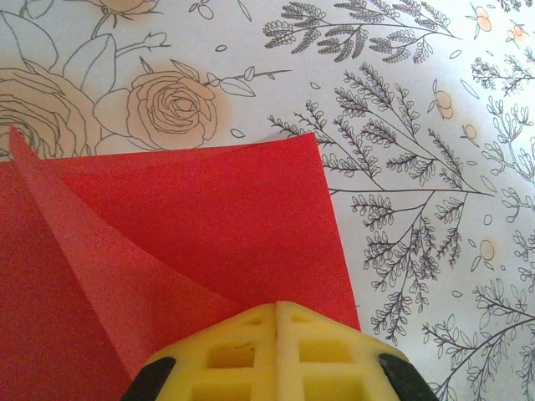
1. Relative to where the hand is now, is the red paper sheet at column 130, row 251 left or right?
Pretty sure it's left.
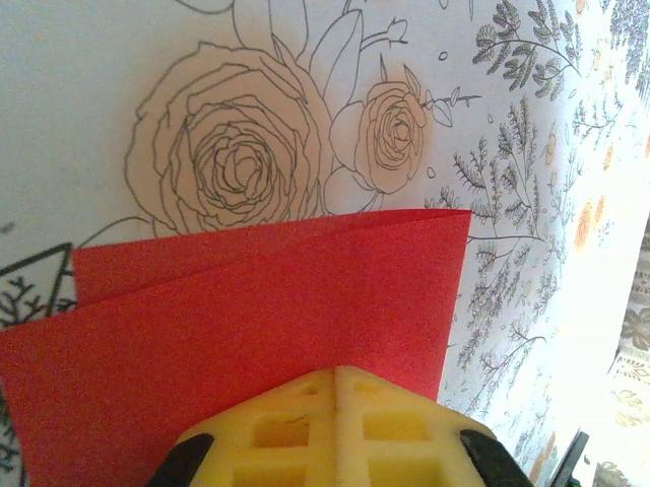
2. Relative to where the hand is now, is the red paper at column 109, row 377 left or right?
Pretty sure it's left.
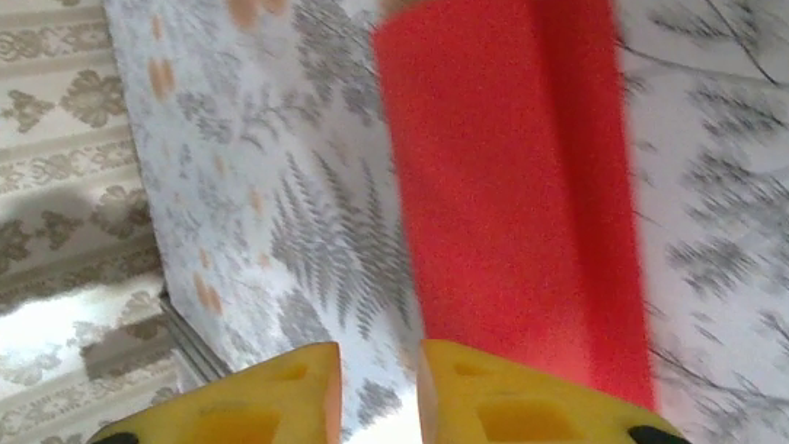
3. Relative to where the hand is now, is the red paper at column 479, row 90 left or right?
Pretty sure it's right.
